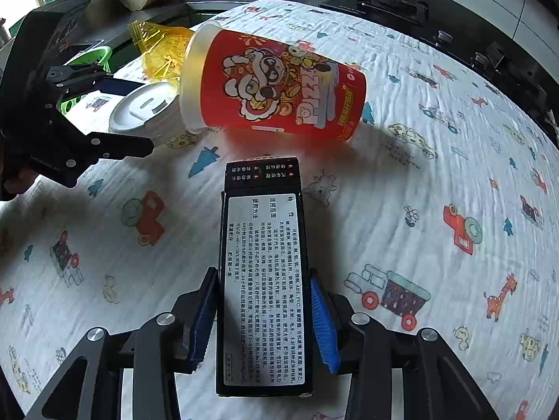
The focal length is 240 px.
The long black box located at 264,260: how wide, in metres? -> 0.042 metres
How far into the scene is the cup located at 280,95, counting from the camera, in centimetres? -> 13.3 centimetres
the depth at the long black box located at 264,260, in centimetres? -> 11.3 centimetres
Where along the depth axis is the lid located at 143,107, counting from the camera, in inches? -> 7.1 inches
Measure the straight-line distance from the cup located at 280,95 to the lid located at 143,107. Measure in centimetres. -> 12.7 centimetres
